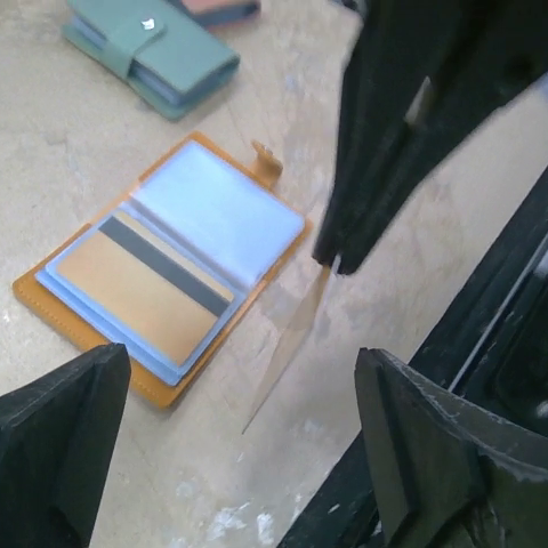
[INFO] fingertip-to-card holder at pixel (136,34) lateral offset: Left by 3.1 inches.
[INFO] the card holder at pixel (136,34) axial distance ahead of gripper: 10.1 inches.
